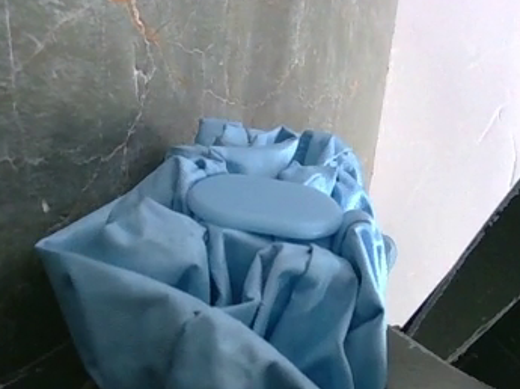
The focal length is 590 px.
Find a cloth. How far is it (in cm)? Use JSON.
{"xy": [229, 344], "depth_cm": 7.5}
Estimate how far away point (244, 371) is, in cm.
7.3
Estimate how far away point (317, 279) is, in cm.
8.7
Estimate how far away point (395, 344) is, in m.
0.09
